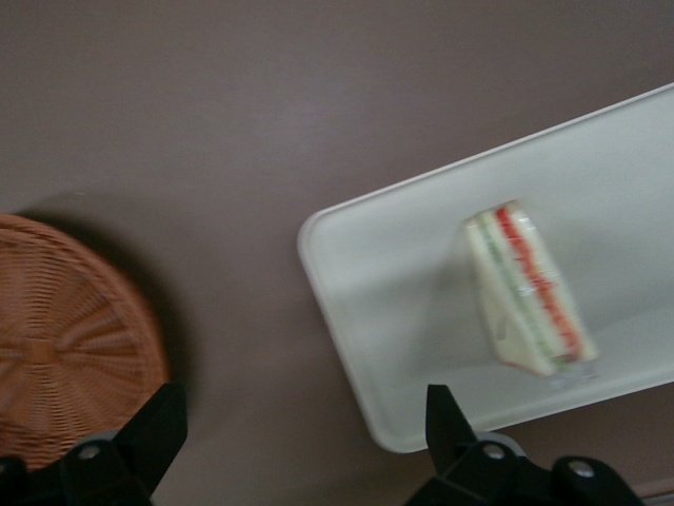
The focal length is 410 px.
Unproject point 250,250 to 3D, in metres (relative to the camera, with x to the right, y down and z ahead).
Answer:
(-0.085, -0.008, 0.388)

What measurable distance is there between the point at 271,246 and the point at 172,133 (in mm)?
135

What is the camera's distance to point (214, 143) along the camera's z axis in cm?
36.7

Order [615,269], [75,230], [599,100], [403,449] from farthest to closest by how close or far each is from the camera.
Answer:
1. [403,449]
2. [75,230]
3. [615,269]
4. [599,100]

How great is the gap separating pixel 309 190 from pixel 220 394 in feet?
0.77

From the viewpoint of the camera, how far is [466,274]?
0.38 metres

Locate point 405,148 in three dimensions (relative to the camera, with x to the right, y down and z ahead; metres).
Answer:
(0.058, -0.097, 0.357)

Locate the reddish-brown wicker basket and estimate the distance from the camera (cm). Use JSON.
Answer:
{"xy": [63, 348], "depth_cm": 41.1}

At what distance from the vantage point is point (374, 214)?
0.37m

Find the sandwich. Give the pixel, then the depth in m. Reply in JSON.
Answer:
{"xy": [527, 290], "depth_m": 0.315}

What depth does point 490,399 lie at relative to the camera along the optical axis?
0.41m

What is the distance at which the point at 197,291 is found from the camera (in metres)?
0.40

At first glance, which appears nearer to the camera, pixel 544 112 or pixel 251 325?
pixel 544 112

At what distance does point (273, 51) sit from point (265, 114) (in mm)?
52

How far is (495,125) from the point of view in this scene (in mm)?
348

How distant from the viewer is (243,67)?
0.35 meters

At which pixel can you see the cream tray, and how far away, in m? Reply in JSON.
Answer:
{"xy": [399, 274], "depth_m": 0.383}

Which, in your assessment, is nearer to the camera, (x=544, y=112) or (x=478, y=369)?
(x=544, y=112)

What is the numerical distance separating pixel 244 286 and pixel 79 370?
197mm

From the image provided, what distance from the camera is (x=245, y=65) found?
13.80 inches
